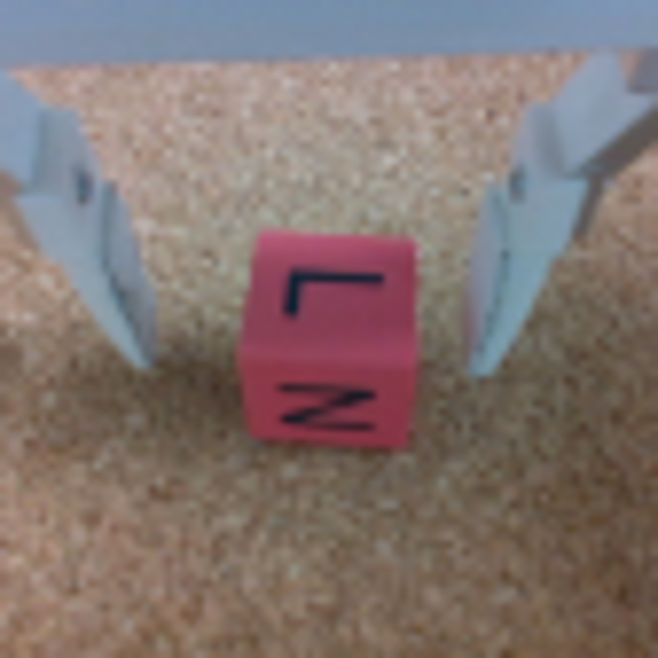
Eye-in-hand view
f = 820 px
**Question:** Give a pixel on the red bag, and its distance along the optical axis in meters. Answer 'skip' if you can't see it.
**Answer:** skip

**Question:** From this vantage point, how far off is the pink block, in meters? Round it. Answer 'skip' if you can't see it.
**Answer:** 0.16 m.

